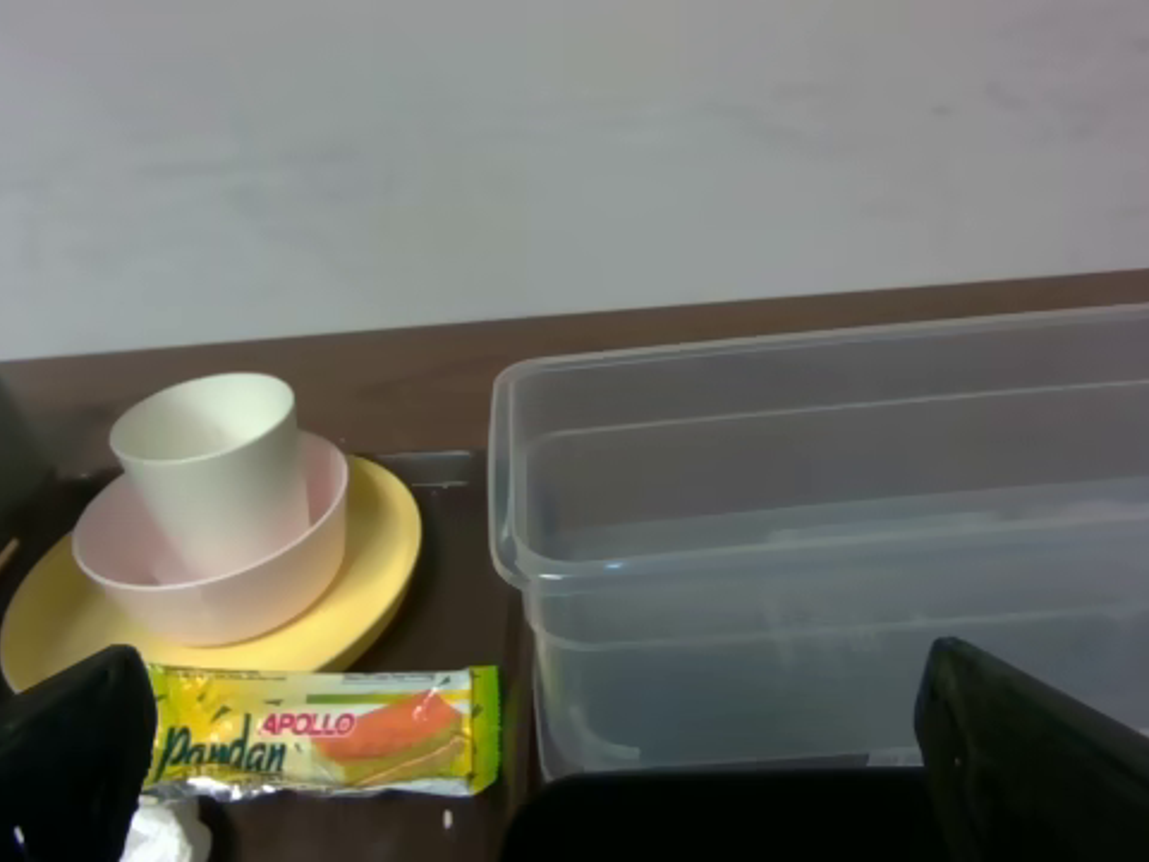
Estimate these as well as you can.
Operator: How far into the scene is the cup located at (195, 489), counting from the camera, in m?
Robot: 0.301
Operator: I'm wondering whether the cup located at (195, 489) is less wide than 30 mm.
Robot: No
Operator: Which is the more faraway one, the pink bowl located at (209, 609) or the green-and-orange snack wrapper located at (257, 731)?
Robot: pink bowl
